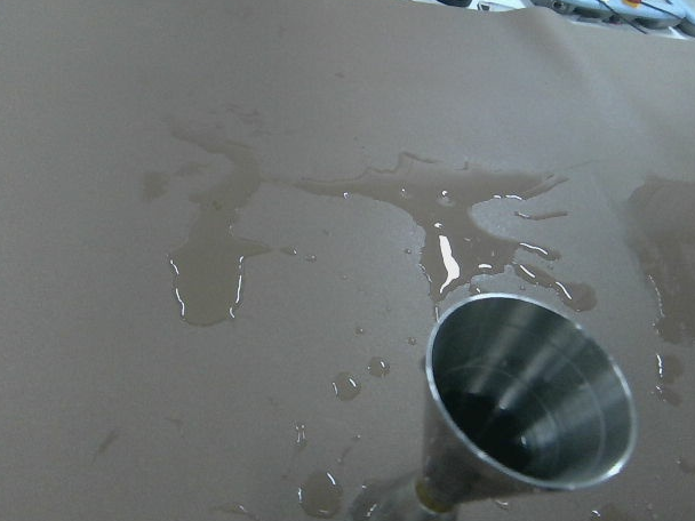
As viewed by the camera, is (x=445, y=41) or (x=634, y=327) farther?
(x=445, y=41)

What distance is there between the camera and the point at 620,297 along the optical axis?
31.1cm

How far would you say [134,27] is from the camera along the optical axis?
15.68 inches

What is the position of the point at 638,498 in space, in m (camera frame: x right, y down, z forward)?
(0.127, 0.104, 0.228)

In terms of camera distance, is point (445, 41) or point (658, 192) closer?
point (658, 192)

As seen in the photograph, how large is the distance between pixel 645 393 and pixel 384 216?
16.7 centimetres

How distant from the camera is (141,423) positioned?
0.683ft

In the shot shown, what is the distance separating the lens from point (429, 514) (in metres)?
0.16

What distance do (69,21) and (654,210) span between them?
443 millimetres

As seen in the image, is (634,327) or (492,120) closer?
(634,327)

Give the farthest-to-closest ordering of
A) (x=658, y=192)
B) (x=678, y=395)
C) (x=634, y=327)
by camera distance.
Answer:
1. (x=658, y=192)
2. (x=634, y=327)
3. (x=678, y=395)

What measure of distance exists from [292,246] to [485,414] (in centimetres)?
16.4

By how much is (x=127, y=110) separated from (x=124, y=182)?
0.07 meters

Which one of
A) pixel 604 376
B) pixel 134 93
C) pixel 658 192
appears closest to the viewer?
pixel 604 376

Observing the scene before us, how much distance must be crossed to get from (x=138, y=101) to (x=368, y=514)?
282mm

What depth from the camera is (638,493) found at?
23.0cm

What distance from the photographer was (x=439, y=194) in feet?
1.12

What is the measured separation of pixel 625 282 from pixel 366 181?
6.70 inches

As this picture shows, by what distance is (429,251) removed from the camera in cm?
30.4

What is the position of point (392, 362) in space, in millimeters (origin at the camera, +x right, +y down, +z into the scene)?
(21, 48, 249)

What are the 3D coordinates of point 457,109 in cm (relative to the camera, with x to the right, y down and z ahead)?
(8.6, -11.8, 41.5)

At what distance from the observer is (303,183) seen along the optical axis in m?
0.32

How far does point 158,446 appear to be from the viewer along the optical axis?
0.668ft
